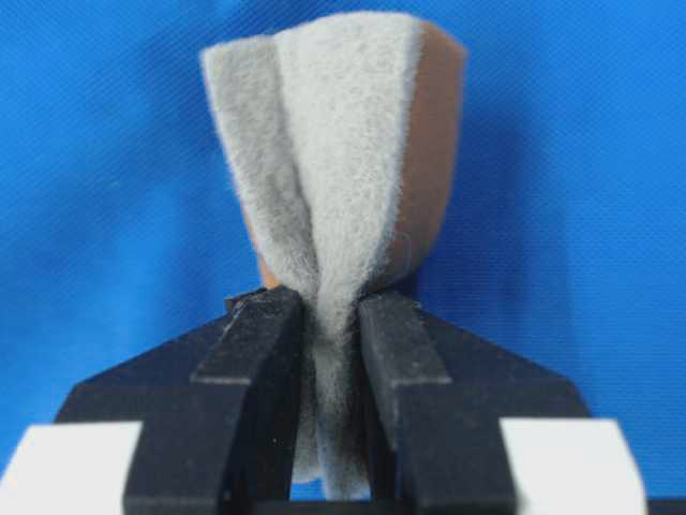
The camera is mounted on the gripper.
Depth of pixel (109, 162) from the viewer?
about 19.7cm
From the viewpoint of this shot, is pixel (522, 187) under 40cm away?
yes
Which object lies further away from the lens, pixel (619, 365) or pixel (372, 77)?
pixel (619, 365)
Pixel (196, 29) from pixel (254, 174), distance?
about 7.4cm
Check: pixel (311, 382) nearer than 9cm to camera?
no
